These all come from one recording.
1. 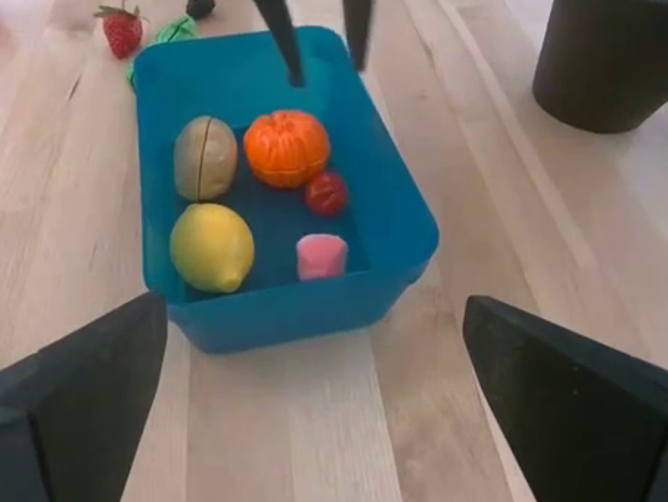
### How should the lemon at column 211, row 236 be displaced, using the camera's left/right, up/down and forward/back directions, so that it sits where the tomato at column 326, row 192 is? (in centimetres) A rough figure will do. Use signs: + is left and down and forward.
(-6, -3, 5)

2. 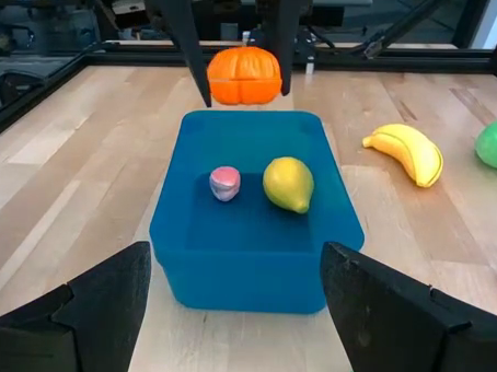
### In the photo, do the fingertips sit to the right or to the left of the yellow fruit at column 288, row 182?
left

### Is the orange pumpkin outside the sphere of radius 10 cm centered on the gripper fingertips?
Yes.

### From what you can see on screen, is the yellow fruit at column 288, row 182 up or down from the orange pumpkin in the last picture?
down

